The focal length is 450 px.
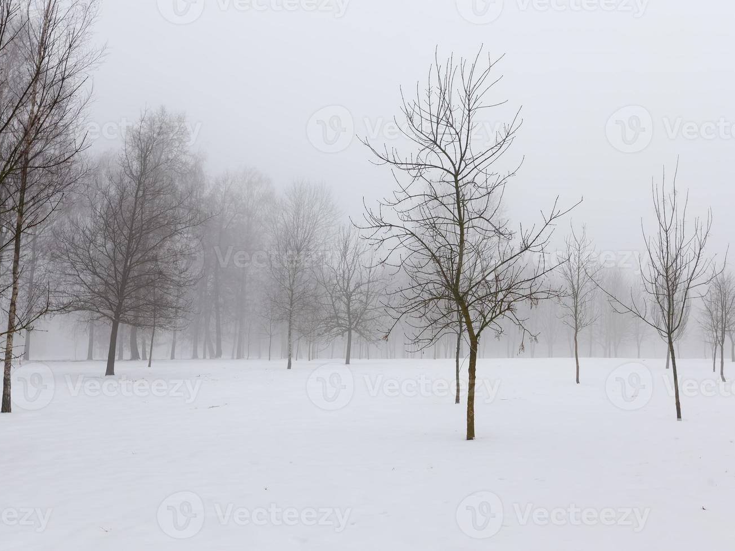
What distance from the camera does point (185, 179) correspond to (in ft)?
105

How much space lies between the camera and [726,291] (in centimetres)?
2514

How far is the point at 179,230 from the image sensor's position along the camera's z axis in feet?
66.8

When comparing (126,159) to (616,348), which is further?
(616,348)

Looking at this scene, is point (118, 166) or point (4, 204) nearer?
point (4, 204)

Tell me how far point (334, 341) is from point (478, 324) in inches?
1072

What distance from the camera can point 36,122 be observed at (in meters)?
6.19

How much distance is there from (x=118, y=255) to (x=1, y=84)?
21.9 metres

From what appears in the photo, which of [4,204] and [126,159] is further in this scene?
[126,159]

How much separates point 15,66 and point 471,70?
1734cm

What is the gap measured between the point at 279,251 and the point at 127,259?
12593mm

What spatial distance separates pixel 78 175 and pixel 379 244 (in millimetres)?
9641

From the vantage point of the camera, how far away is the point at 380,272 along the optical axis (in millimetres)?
50871

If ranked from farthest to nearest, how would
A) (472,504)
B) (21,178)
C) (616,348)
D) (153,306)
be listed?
(616,348) → (153,306) → (21,178) → (472,504)

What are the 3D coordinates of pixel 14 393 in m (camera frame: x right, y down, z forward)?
(-10.73, 3.60, 13.74)

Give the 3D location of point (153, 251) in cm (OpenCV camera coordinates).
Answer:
(-1024, -117, 2163)

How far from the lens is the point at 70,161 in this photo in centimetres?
1229

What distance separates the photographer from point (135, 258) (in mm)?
21770

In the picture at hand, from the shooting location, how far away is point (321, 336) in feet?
98.4

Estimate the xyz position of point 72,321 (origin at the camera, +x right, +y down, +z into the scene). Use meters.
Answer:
(-31.53, 4.96, 48.22)

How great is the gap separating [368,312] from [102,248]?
57.9 ft

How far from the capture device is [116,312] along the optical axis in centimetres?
1850

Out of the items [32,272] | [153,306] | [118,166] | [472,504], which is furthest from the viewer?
[118,166]
